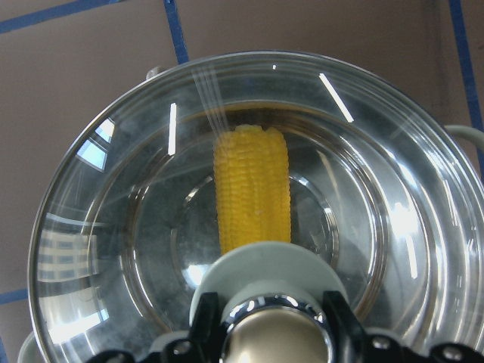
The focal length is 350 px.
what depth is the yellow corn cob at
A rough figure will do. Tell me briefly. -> That's 0.22 metres.
